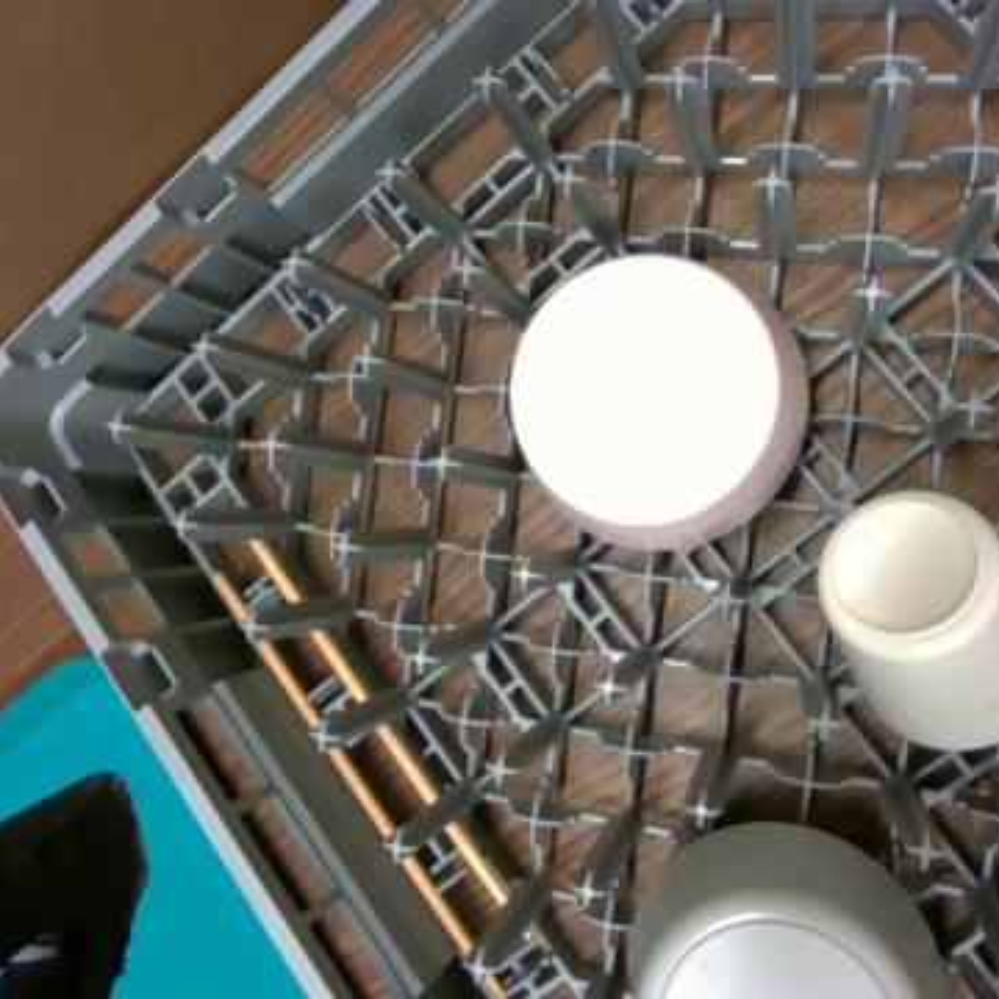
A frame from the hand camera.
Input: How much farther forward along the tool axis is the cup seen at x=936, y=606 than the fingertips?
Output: approx. 162 mm
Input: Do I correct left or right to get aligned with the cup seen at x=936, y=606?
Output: right
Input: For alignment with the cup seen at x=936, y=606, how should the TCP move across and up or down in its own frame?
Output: 111 mm right, then 72 mm down
